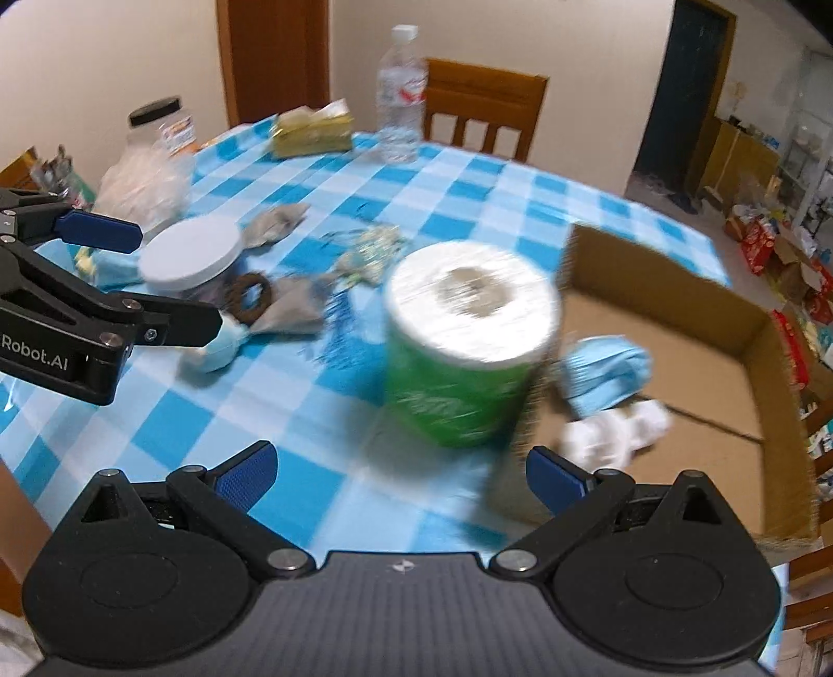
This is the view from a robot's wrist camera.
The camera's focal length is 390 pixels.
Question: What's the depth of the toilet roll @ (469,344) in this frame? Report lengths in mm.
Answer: Approximately 187 mm

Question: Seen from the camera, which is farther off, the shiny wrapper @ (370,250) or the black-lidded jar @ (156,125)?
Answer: The black-lidded jar

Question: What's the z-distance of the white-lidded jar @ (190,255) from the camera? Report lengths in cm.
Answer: Approximately 27.2 cm

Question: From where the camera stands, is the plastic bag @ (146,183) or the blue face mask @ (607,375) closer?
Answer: The blue face mask

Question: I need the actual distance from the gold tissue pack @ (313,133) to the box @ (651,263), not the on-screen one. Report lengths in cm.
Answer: Approximately 51.5 cm

